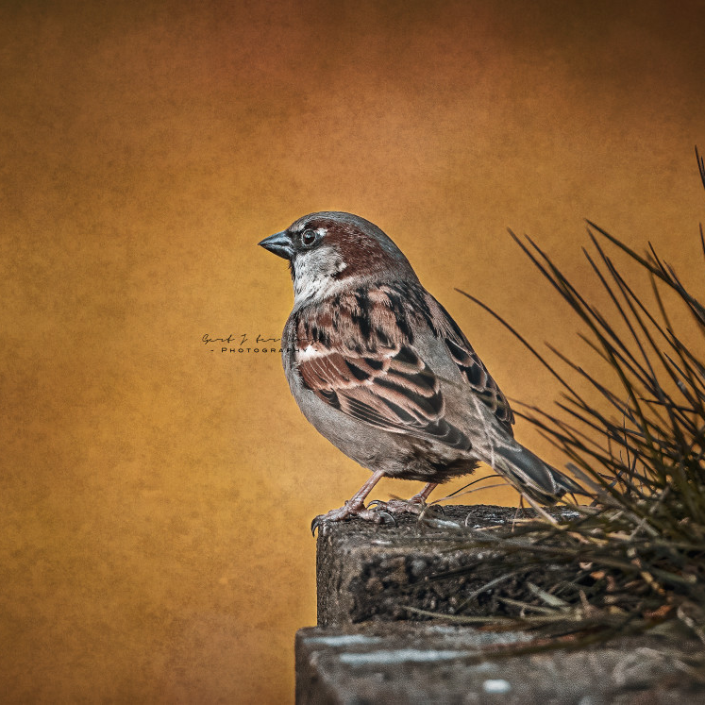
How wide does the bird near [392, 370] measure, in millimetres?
About 66 mm across.

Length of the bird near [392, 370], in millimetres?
Maybe 140 mm.

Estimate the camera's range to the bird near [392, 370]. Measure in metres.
Close to 0.442 m.

